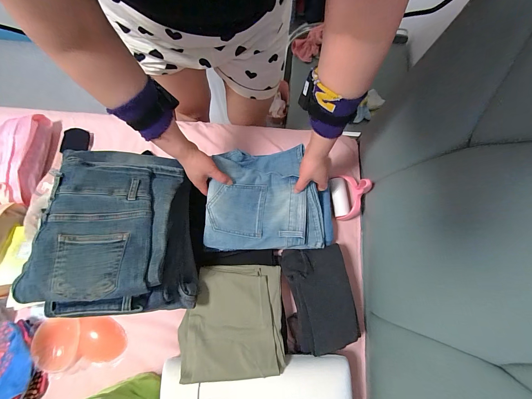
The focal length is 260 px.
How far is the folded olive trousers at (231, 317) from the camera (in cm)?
54.9
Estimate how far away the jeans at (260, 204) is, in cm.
58.9
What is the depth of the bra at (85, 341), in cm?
60.1
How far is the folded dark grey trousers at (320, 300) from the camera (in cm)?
58.7
